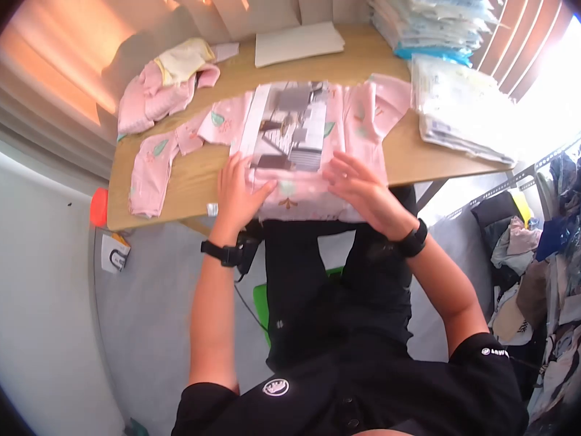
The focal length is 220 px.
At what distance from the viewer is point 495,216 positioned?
836 millimetres

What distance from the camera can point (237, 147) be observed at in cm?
46.4

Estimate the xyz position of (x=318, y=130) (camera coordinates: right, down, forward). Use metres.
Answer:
(0.057, -0.182, 0.437)

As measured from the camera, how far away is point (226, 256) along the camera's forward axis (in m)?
0.357

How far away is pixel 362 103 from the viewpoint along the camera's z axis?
0.430m

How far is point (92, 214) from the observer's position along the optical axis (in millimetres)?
1549

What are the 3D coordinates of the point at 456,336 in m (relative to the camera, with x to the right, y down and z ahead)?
(0.270, 0.199, 0.251)

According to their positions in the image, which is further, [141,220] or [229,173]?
[141,220]

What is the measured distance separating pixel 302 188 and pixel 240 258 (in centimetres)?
17.3

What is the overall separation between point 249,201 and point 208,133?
0.751 feet

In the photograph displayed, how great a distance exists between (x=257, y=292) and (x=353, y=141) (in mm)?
557

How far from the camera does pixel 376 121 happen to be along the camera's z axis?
16.85 inches

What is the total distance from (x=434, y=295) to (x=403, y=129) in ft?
1.101

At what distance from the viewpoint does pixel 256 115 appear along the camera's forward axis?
18.72 inches

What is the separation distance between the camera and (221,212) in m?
0.386

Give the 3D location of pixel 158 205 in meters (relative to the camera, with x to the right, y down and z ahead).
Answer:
(-0.318, -0.027, 0.468)

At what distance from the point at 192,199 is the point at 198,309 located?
0.239 metres

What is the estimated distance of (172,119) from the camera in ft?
1.788

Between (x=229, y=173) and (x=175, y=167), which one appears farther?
(x=175, y=167)

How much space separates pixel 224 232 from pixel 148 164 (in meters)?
0.364
